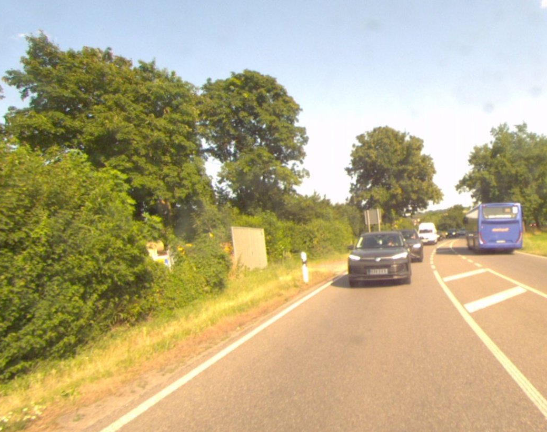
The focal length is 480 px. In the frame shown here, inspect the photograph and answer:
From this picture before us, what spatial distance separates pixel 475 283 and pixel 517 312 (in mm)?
5007

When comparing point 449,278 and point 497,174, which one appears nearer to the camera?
point 449,278

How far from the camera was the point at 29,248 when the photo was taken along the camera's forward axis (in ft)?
23.6

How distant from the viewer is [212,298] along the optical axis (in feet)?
48.7

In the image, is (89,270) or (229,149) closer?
(89,270)

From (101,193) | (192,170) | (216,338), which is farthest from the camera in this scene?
(192,170)

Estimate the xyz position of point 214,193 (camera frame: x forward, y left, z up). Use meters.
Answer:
(48.48, 4.94, 2.05)

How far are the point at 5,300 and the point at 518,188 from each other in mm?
60924

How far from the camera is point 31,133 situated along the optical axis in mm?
36270

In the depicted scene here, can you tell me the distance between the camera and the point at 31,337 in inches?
276

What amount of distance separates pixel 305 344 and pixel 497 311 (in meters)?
4.07

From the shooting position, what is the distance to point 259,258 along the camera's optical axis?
28.5m

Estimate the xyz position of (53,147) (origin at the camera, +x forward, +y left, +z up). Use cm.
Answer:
(3637, 1379, 443)

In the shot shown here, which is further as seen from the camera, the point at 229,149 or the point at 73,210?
the point at 229,149

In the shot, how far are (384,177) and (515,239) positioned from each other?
3294cm

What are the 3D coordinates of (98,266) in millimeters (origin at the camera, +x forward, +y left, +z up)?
(8765, 2715, -854)

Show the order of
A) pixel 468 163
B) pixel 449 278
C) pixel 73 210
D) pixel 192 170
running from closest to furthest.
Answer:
1. pixel 73 210
2. pixel 449 278
3. pixel 192 170
4. pixel 468 163

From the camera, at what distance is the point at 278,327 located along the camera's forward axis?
358 inches

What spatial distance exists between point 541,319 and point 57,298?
768 cm

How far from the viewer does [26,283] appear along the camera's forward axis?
7159mm

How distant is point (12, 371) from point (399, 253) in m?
9.92

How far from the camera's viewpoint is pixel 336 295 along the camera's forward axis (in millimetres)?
13057

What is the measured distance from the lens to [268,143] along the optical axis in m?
44.4
